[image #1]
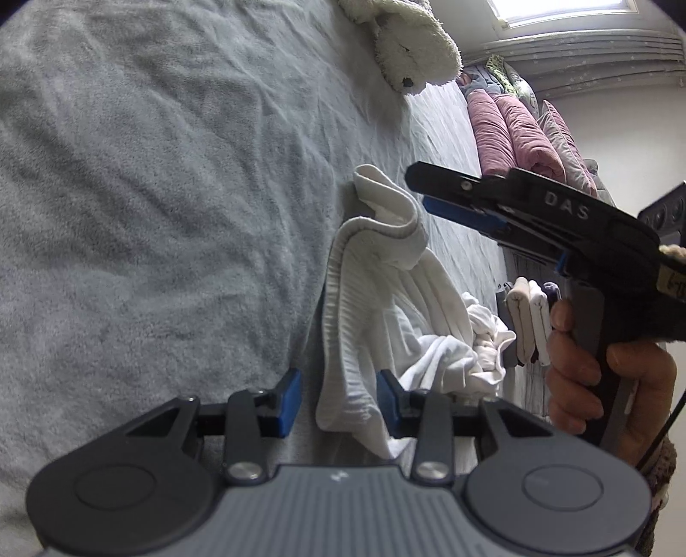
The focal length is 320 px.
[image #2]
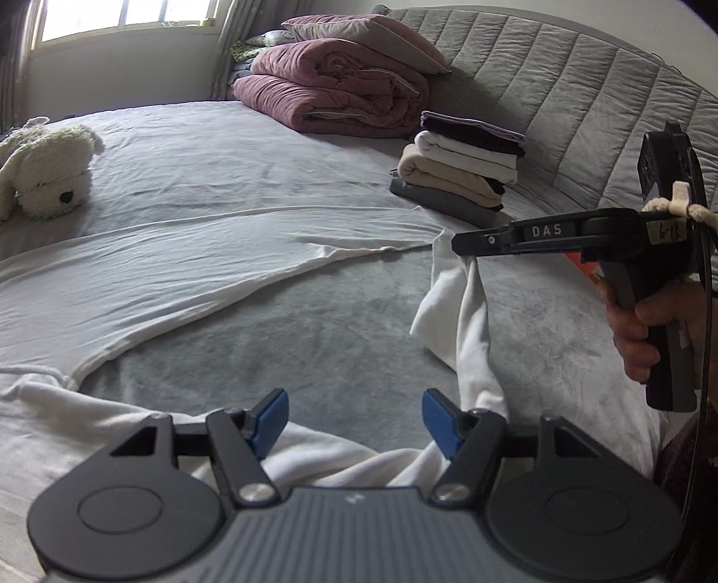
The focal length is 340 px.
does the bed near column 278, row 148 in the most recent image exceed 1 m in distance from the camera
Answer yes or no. No.
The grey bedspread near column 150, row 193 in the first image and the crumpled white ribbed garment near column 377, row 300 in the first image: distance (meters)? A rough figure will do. 0.15 m.
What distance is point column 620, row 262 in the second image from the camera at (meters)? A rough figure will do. 0.16 m.
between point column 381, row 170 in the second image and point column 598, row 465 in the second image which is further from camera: Point column 381, row 170 in the second image.
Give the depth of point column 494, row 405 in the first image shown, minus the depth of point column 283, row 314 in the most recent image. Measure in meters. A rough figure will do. -0.18 m.
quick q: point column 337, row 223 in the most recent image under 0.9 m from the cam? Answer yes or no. Yes.
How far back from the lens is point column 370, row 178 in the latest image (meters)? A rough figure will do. 0.60 m.
